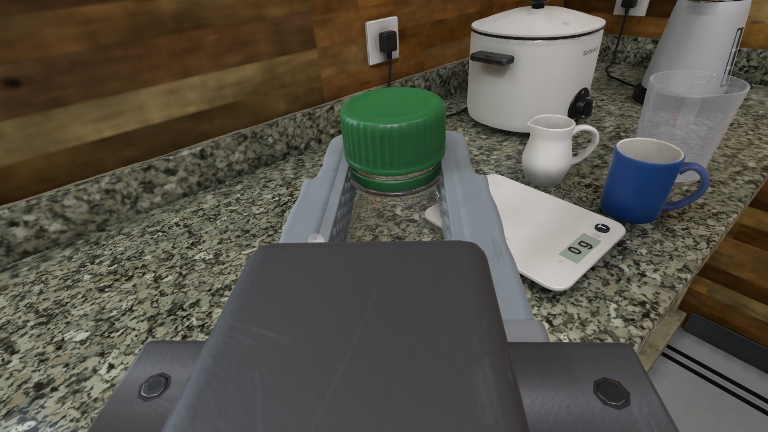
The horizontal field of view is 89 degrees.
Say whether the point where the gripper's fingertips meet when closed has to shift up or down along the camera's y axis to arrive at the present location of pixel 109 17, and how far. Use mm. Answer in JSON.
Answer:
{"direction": "up", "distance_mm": 243}

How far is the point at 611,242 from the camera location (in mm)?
488

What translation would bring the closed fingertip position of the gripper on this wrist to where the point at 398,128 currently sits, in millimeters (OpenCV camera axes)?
(-1, 1, -47)

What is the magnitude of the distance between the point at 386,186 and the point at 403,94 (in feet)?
0.114

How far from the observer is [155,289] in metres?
0.498

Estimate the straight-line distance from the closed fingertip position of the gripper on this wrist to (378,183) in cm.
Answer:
3.9

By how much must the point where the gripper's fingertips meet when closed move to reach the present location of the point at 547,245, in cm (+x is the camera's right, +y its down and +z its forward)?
(19.9, 6.4, 32.5)

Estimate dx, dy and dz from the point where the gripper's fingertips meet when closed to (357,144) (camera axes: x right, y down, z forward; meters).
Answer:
(-0.014, 0.004, -0.040)

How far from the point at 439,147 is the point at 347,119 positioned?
0.032 metres

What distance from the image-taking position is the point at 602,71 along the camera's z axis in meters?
1.116

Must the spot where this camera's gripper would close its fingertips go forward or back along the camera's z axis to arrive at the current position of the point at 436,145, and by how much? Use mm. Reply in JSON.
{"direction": "back", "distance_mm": 37}

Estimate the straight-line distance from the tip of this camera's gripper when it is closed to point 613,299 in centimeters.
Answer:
38.7

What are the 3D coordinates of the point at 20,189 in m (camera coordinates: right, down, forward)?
(-0.507, -0.037, 0.548)

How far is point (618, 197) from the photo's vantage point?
0.534m

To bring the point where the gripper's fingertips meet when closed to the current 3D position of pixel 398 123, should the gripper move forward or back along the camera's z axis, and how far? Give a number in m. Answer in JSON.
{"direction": "back", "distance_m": 0.047}

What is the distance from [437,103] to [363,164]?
0.031 m

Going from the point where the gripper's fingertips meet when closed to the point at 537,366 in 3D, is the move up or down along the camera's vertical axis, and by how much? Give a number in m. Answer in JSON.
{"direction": "down", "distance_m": 0.050}

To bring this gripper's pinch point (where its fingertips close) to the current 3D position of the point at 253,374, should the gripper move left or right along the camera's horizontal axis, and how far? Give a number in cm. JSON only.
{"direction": "left", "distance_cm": 1.8}

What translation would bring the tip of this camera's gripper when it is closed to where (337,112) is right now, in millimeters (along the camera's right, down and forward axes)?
(-103, -188, 651)

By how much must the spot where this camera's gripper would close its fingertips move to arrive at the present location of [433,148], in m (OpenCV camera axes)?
(0.010, 0.005, -0.038)
